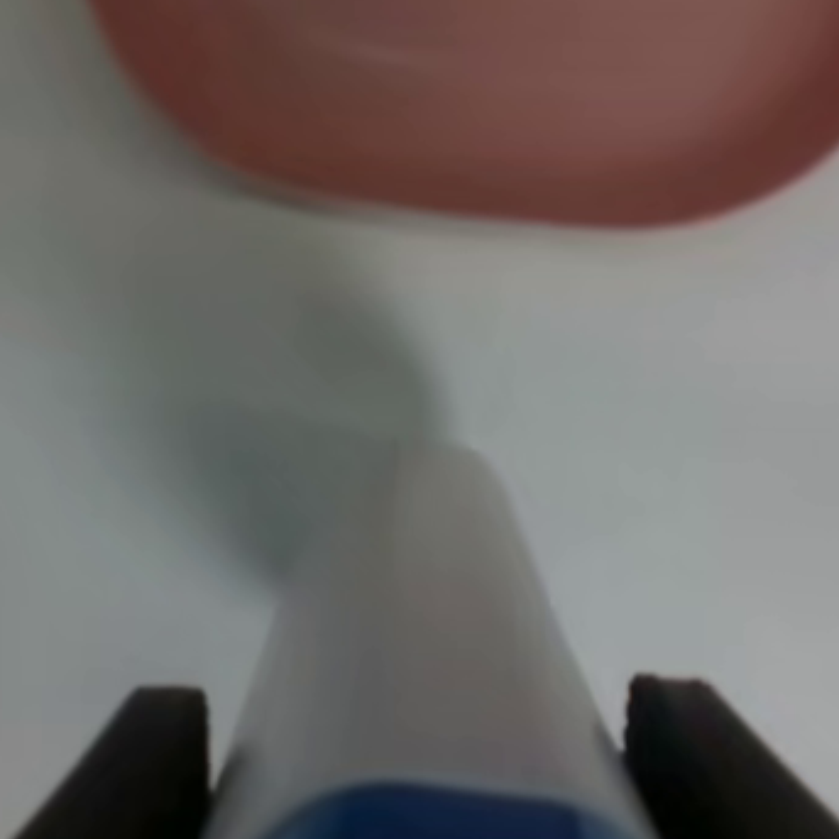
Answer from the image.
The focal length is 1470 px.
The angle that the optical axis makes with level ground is 83°.
